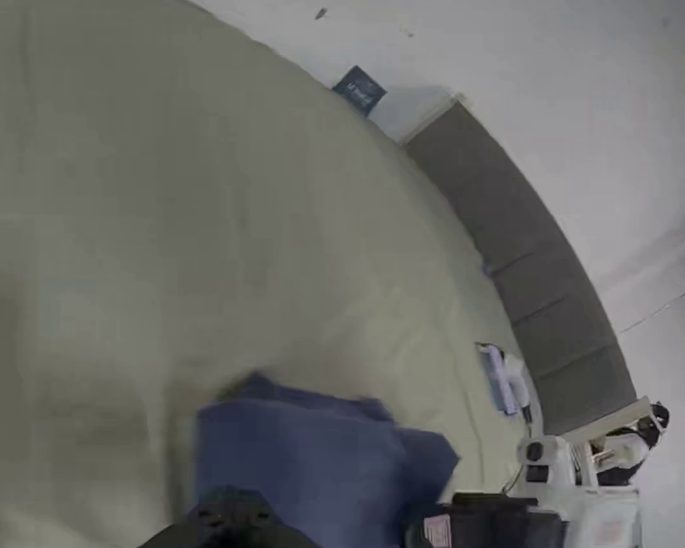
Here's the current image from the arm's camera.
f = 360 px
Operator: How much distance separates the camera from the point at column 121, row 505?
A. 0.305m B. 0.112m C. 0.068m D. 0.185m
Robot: B
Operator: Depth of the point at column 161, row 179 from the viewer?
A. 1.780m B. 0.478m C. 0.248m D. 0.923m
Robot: C
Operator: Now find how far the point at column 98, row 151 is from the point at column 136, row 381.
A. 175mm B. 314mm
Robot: A
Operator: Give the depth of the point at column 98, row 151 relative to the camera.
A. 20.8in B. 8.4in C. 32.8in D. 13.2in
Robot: B
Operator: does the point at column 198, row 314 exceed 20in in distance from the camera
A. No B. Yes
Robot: A
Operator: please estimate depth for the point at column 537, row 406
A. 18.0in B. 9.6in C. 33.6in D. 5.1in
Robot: C
